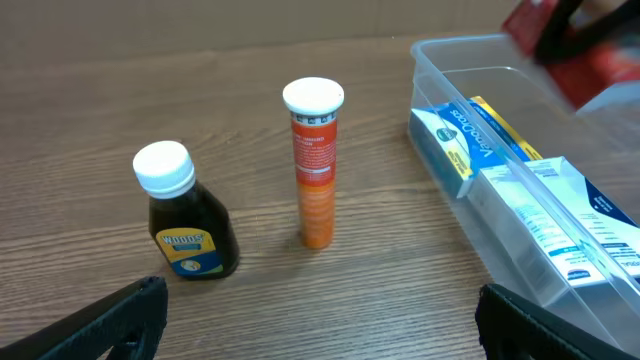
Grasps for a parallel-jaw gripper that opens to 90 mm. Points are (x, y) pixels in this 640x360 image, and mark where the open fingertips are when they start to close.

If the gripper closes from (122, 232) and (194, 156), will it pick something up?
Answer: Yes

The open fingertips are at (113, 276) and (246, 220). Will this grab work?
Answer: No

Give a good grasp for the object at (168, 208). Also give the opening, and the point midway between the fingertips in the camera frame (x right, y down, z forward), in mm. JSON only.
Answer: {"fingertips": [[131, 218], [219, 181]], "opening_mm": 54, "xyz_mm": [-88, 11, 198]}

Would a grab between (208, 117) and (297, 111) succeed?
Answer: No

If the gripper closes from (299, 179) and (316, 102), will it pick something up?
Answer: Yes

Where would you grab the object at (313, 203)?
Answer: [[270, 137], [358, 135]]

